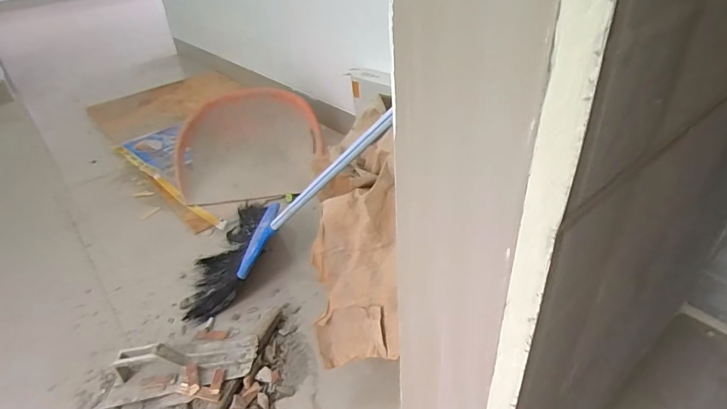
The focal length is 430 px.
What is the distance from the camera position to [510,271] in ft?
0.780

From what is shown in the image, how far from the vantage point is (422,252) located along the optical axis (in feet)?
0.965

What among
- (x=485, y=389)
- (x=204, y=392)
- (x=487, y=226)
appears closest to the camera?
(x=487, y=226)

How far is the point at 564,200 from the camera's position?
0.196 m

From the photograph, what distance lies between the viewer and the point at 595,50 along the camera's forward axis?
0.523 ft

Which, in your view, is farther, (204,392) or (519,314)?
(204,392)

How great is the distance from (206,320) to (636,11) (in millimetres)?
805

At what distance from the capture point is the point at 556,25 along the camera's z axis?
165 mm

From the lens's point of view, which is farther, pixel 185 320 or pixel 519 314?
pixel 185 320

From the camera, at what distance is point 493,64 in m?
0.194

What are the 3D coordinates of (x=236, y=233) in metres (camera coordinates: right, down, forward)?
(-0.289, 0.067, 0.984)

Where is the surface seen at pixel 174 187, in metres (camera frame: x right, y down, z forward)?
(-0.489, -0.043, 1.119)

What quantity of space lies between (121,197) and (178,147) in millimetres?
193

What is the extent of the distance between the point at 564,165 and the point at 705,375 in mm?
690

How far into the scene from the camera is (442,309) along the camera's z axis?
305mm

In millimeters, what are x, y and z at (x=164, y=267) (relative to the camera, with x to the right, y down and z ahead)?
(-426, 135, 928)

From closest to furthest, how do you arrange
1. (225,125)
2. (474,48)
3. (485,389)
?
(474,48)
(485,389)
(225,125)

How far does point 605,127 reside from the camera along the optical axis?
18.8 centimetres

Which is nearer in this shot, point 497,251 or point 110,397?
point 497,251

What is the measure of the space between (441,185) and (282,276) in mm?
688

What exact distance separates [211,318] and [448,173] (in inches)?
27.30

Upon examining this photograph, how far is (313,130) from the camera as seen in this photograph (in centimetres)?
125.5

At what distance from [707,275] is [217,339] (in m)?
0.820
